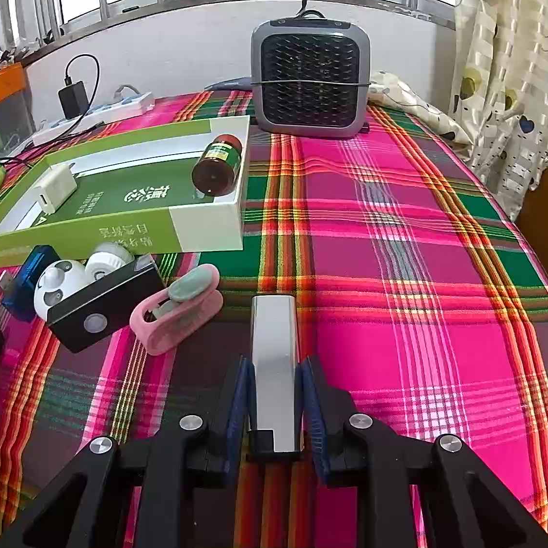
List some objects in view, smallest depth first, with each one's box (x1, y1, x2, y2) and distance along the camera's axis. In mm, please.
1. pink clip: [130, 265, 223, 355]; 125 mm
2. black rectangular box: [47, 255, 165, 353]; 128 mm
3. blue plastic object: [2, 245, 60, 322]; 136 mm
4. white round camera: [34, 260, 89, 321]; 143 mm
5. brown glass bottle: [192, 134, 242, 197]; 196 mm
6. white power adapter: [34, 163, 78, 215]; 212 mm
7. black power adapter: [58, 74, 89, 120]; 359 mm
8. white power strip: [32, 92, 155, 146]; 378 mm

